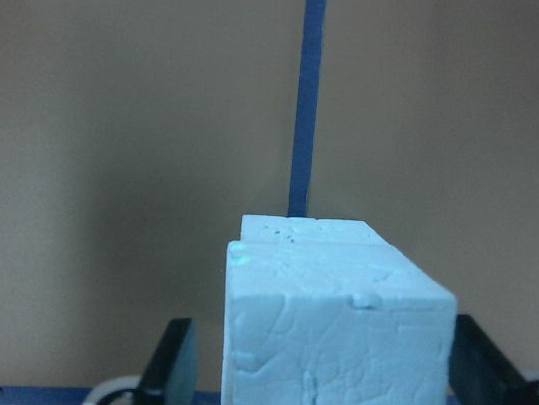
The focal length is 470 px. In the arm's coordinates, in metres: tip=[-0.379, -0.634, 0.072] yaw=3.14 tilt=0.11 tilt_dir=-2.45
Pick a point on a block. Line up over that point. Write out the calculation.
Block: at (337, 323)
Where the gripper would land: (317, 332)
Gap right in the image ≈ 0.003 m
Gap up in the image ≈ 0.012 m
Image right, in the arm's axes = (cos(yaw), sin(yaw)) = (cos(3.14), sin(3.14)) = (-1.000, 0.002)
Image up, in the arm's axes = (-sin(yaw), cos(yaw)) = (-0.002, -1.000)
Move = gap right · image right + gap up · image up = 0.003 · (-1.000, 0.002) + 0.012 · (-0.002, -1.000) = (-0.003, -0.012) m
Goal = tip + move = (-0.379, -0.634) + (-0.003, -0.012) = (-0.382, -0.646) m
Distance to move = √((-0.003)² + (-0.012)²) = 0.012 m
Lined up before the move (within 0.02 m)? 0.012 < 0.02, so yes
